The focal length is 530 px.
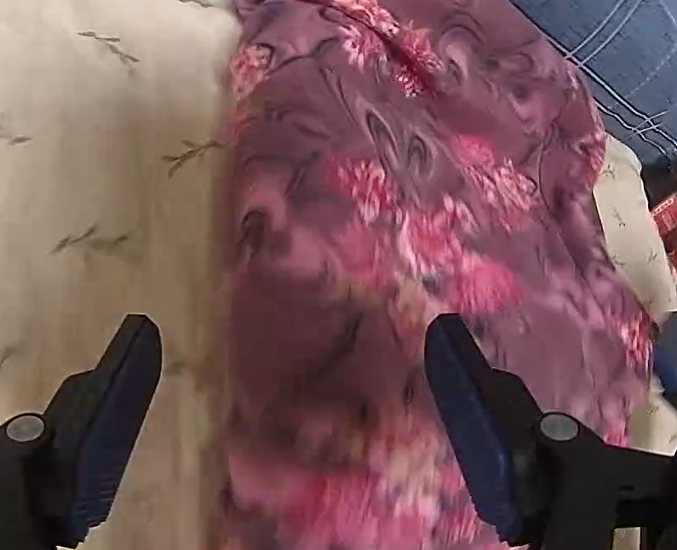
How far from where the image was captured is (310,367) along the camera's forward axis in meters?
0.139

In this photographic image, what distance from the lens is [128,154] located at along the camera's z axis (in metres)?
0.164

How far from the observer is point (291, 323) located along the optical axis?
5.47 inches

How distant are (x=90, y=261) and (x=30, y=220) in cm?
2.3

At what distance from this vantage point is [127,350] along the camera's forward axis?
96 millimetres

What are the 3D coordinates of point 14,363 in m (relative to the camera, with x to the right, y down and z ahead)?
(-0.090, 0.029, 0.127)

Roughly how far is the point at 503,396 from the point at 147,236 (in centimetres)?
12.3

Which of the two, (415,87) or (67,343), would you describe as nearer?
(67,343)

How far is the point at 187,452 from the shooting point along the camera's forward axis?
15.2 cm

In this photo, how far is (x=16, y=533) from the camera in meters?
0.053

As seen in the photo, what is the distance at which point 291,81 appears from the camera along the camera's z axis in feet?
0.490

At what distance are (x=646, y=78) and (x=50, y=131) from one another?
37.2 cm

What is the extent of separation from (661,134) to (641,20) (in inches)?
6.23

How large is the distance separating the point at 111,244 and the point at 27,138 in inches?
1.76

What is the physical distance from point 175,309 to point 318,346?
0.052 meters

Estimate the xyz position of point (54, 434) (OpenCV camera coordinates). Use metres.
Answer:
(-0.044, 0.027, 0.072)

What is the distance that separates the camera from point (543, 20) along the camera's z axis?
25.2 cm

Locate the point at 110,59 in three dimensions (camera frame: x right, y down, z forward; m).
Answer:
(-0.082, -0.075, 0.164)

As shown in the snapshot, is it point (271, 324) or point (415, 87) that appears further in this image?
point (415, 87)

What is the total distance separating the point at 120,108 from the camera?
16.4cm
